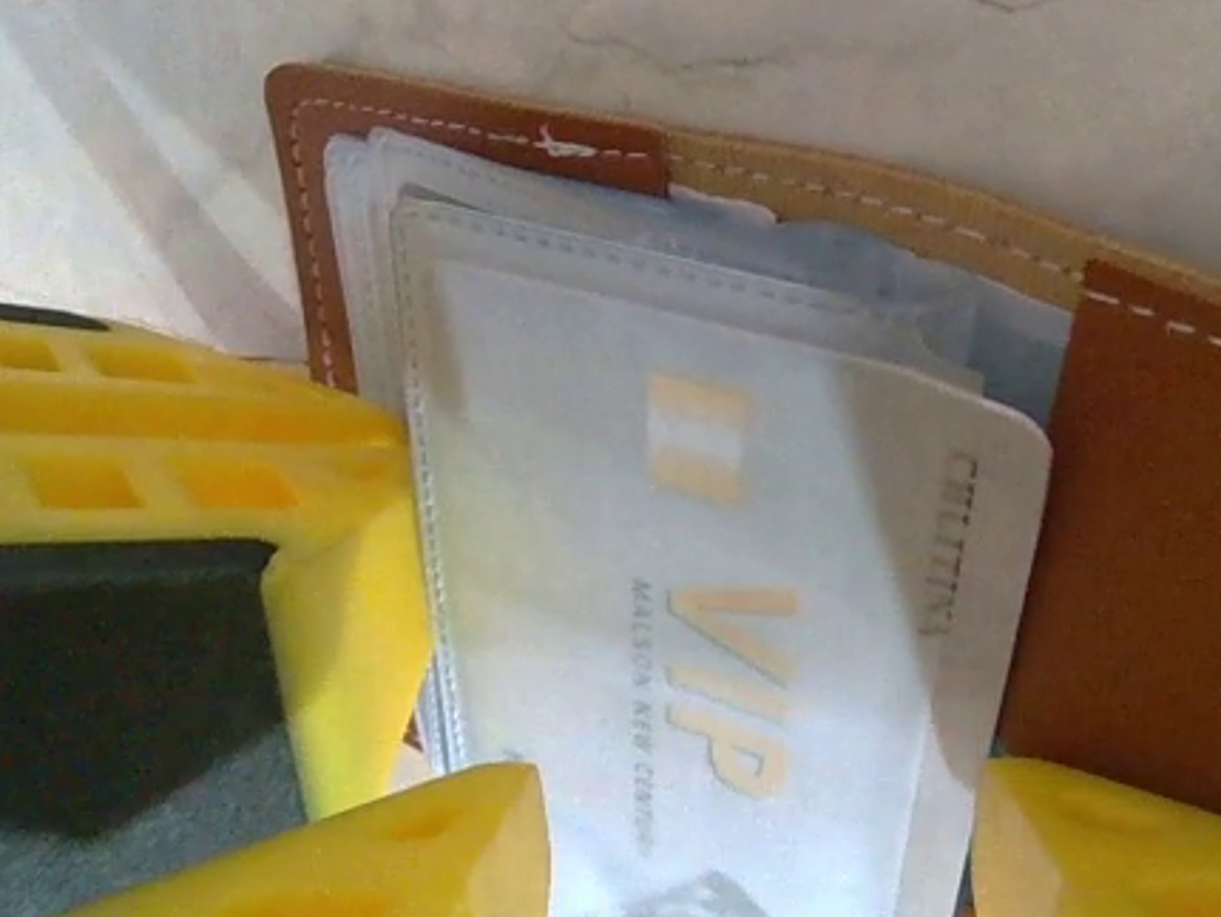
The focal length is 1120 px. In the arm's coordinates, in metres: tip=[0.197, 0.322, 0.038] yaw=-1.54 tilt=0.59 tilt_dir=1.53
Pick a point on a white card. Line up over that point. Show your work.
White card: pixel (697, 651)
Going straight down, the gripper lands at: (834, 730)
Error right in the image ≈ -0.015 m
Error up in the image ≈ 0.003 m
Image right, in the arm's axes = (cos(yaw), sin(yaw)) = (cos(-1.54), sin(-1.54)) = (0.031, -1.000)
Image up, in the arm's axes = (-sin(yaw), cos(yaw)) = (1.000, 0.031)
Move = error right × image right + error up × image up = -0.015 × (0.031, -1.000) + 0.003 × (1.000, 0.031) = (0.003, 0.015) m
Target = tip + move = (0.197, 0.322) + (0.003, 0.015) = (0.200, 0.337) m
Distance to move = √(0.003² + 0.015²) = 0.015 m
Already lined up (within 0.02 m)? 0.015 < 0.02, so yes
